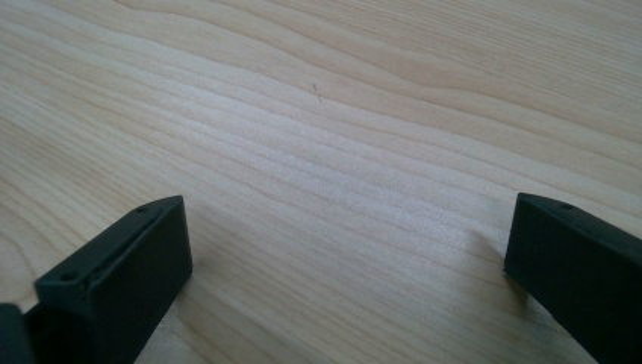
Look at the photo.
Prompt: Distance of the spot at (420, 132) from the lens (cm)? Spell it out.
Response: thirteen centimetres

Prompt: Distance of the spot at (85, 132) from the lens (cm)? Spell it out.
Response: thirteen centimetres

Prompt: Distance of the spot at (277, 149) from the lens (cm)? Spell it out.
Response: thirteen centimetres

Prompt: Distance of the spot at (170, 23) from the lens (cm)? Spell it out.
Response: fifteen centimetres

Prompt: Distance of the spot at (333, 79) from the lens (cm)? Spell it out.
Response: fourteen centimetres

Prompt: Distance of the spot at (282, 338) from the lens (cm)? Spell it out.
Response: ten centimetres

